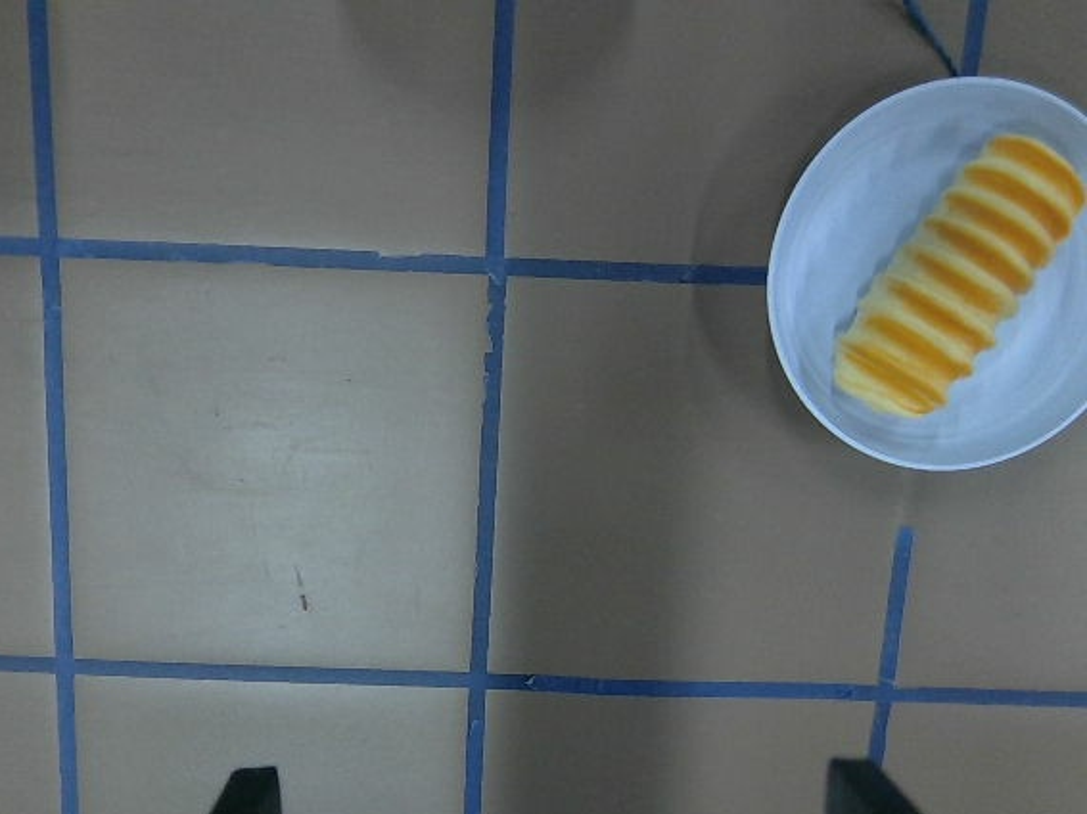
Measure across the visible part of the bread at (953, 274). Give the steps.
True size ≈ 6.5 cm
Edges: (909, 240), (1009, 318)
Apparent size = √((1009 − 909)² + (318 − 240)²) = 127 px
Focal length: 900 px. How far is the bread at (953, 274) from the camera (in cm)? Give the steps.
Depth = focal length × true size / apparent size = 900 × 6.5 / 127 = 46.1 cm
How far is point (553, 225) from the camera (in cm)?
47.9
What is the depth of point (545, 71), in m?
0.461
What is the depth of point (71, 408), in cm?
49.8
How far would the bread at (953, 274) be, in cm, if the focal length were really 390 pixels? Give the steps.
Depth = focal length × true size / apparent size = 390 × 6.5 / 127 = 20.0 cm
